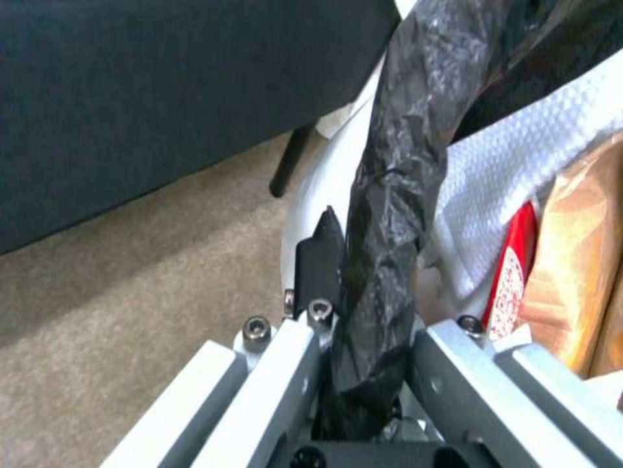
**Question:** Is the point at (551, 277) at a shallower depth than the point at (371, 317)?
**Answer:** no

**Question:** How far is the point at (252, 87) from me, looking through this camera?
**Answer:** approx. 22.7 cm

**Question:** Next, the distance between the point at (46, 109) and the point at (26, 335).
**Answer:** approx. 29.4 cm

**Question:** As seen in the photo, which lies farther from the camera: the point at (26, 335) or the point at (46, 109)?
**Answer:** the point at (26, 335)

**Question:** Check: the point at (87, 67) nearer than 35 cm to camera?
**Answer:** yes

